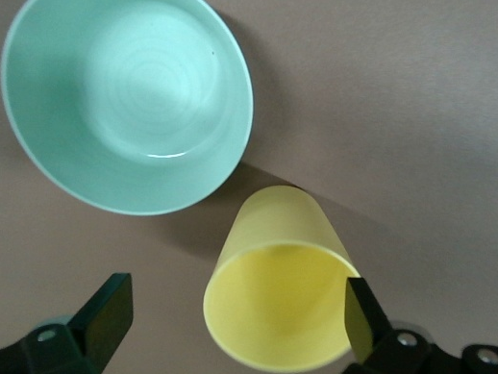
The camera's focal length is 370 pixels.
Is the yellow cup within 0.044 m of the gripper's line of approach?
yes
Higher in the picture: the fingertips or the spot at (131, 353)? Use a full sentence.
The fingertips are higher in the picture.
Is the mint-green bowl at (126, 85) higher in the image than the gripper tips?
Yes.
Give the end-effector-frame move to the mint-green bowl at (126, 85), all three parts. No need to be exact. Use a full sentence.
The mint-green bowl is 0.07 m to the left, 0.10 m up and 0.06 m forward.
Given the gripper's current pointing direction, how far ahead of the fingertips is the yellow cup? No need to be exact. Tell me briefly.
About 0.05 m.
